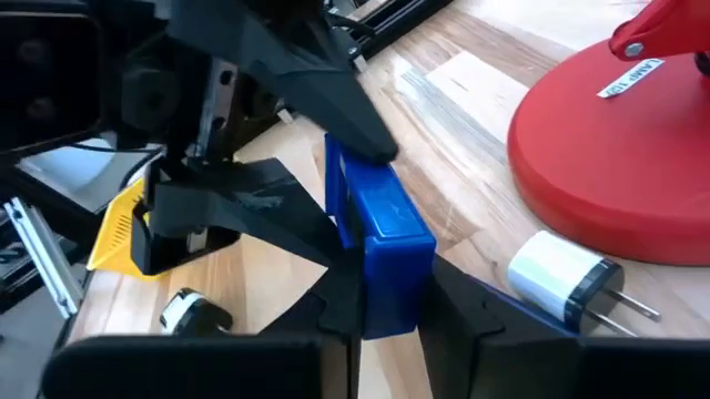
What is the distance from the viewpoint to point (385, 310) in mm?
89

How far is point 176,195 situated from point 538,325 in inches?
5.02

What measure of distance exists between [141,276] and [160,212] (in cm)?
25.1

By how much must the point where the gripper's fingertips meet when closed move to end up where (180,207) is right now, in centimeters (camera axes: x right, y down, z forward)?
(-7.9, -1.6, 3.1)

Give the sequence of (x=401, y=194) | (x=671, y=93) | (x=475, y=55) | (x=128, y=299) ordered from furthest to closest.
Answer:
(x=128, y=299)
(x=475, y=55)
(x=671, y=93)
(x=401, y=194)

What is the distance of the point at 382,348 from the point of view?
19.8cm

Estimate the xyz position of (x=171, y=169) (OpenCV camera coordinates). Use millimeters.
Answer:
(-76, -14, 148)

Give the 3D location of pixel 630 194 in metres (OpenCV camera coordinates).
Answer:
(0.119, -0.003, 0.155)

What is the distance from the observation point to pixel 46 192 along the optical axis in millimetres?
429

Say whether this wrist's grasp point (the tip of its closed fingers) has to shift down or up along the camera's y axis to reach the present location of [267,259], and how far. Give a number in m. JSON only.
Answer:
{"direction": "down", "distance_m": 0.028}

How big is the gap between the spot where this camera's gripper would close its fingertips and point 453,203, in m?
0.137

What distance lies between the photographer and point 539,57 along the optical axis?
0.911 feet

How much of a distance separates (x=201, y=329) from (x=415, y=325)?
0.203 metres

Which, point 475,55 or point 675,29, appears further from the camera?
point 475,55

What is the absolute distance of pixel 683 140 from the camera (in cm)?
15.6

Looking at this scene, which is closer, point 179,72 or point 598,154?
point 179,72

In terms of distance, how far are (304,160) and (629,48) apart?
0.267m

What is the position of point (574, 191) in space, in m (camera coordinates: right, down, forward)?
(0.103, -0.005, 0.169)

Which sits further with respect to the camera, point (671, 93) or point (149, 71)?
point (671, 93)

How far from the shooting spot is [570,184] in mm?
172

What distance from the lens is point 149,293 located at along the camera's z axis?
352mm

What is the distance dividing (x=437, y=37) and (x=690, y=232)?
12.05 inches

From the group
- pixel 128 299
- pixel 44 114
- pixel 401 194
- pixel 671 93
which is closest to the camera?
pixel 401 194

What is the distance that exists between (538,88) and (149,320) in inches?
14.28

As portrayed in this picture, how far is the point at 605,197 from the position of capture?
160mm

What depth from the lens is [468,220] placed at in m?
0.221

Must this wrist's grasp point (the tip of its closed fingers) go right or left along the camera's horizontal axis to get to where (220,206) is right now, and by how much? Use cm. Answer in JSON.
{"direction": "left", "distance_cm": 6.3}
